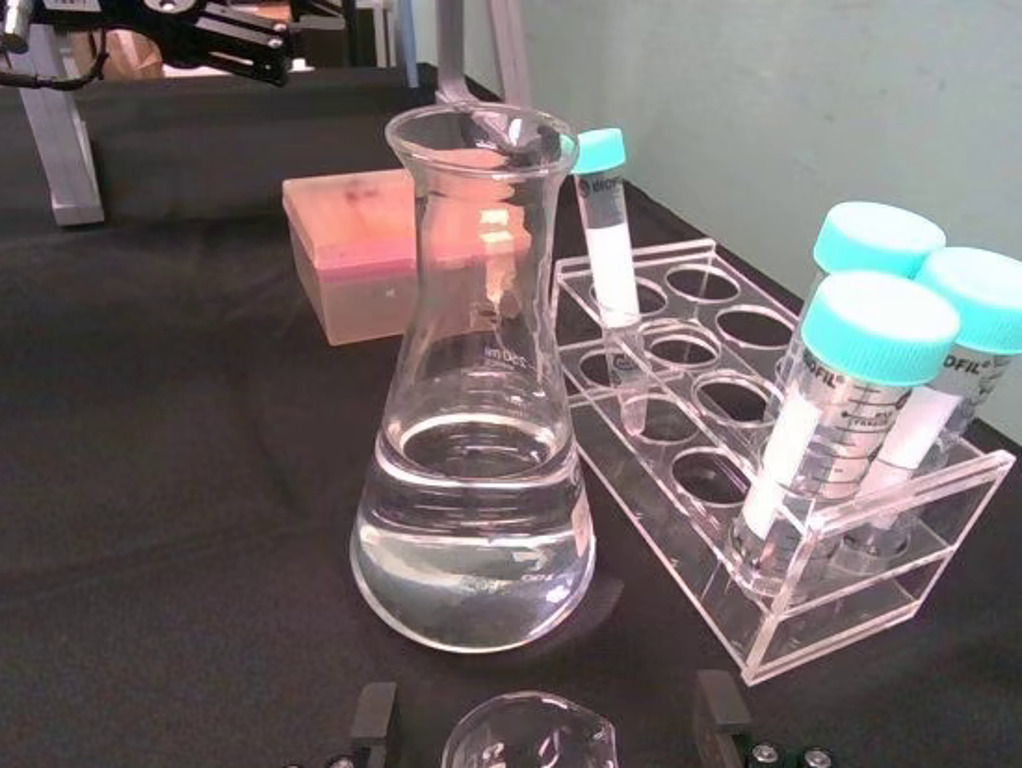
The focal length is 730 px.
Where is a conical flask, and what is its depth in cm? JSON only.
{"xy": [472, 538], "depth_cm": 20.9}
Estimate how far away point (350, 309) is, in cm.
35.5
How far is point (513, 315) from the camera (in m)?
0.184
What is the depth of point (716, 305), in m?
0.280
